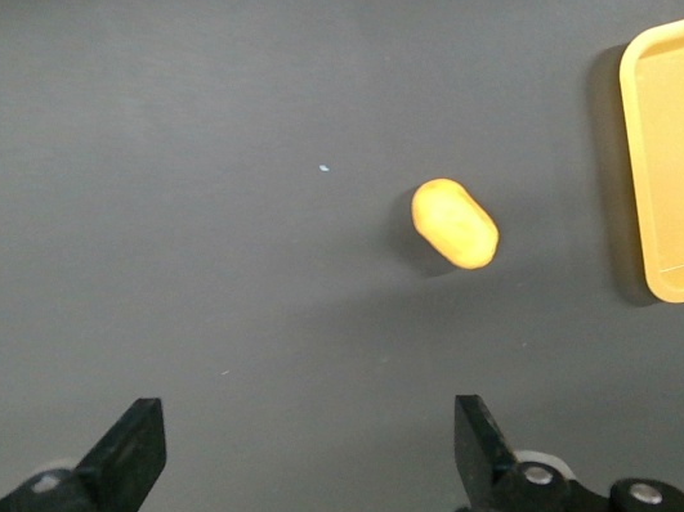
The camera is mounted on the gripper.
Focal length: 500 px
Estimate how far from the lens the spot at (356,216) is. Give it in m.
0.475 m
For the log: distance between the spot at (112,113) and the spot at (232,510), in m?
0.417 m
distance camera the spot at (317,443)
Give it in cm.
52.5 cm
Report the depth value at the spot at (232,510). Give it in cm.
53.4 cm
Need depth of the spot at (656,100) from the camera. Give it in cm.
47.0 cm
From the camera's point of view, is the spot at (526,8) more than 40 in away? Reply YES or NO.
NO
